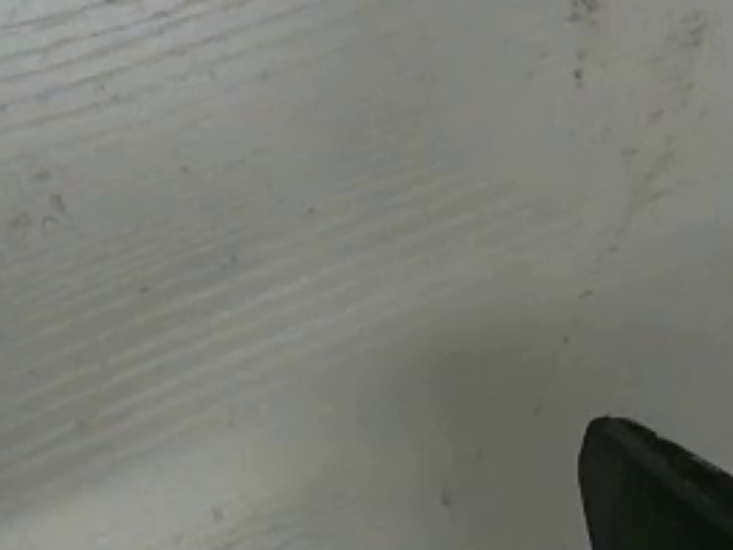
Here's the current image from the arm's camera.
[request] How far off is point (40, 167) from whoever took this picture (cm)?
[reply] It's roughly 19.4 centimeters from the lens.
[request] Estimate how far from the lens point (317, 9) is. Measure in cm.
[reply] Looks like 22.1 centimeters.
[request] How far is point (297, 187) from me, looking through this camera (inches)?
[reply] Roughly 8.6 inches from the viewpoint.
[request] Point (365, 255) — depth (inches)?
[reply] Depth: 8.9 inches.
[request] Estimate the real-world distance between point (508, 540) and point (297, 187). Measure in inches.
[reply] Looks like 3.6 inches.
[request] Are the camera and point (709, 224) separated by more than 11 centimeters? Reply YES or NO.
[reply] YES
